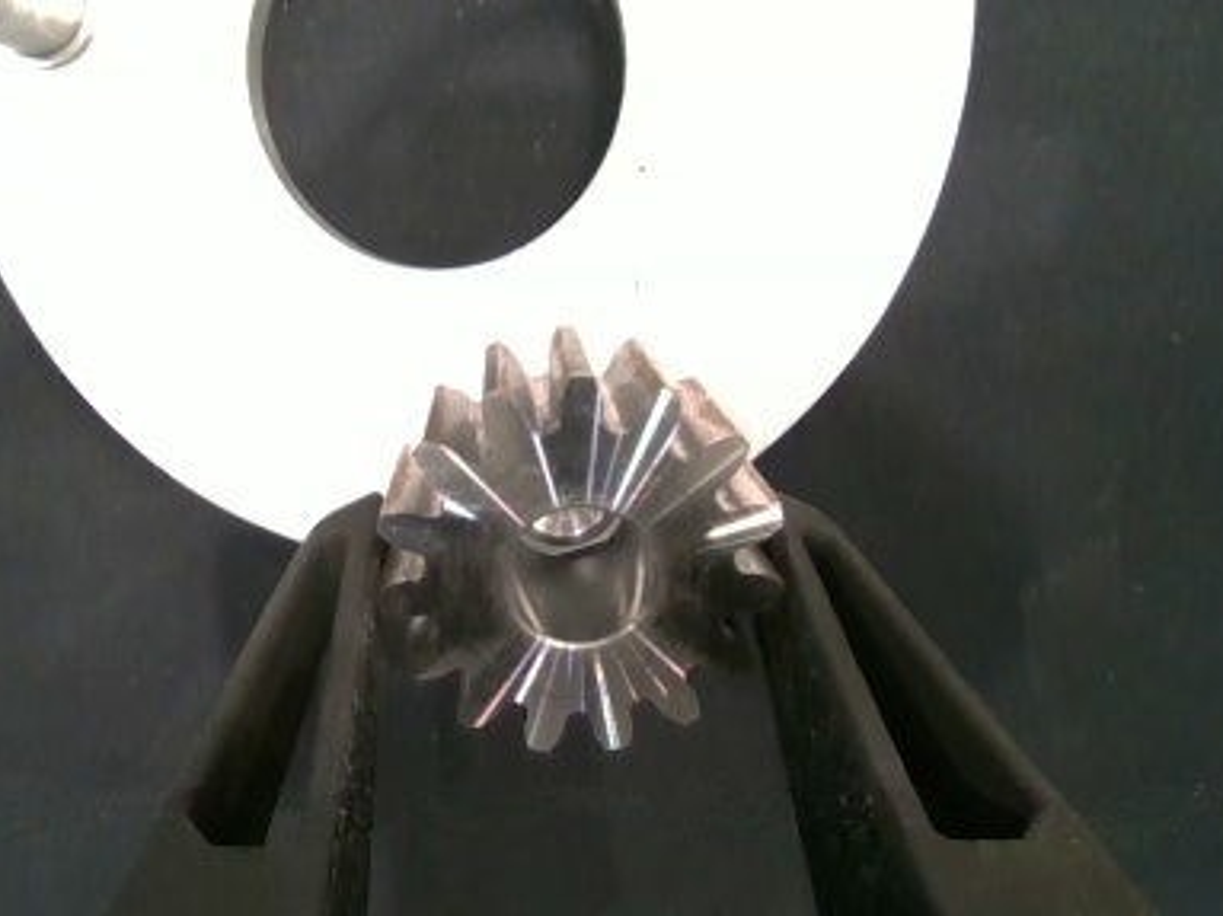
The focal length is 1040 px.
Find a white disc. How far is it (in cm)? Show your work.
Pixel: (257, 349)
Edges: (1, 269), (905, 269)
Apparent size = 905 - 1 = 904 px
True size ≈ 12.8 cm
Depth = focal length · true size / apparent size = 1040 · 12.8 / 904 = 14.7 cm
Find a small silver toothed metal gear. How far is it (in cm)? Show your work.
Pixel: (576, 521)
Edges: (460, 712), (682, 380)
Apparent size = √((682 - 460)² + (712 - 380)²) = 399 px
True size ≈ 4.4 cm
Depth = focal length · true size / apparent size = 1040 · 4.4 / 399 = 11.5 cm
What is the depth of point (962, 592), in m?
0.159
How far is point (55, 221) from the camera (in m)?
0.148
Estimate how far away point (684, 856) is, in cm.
17.9
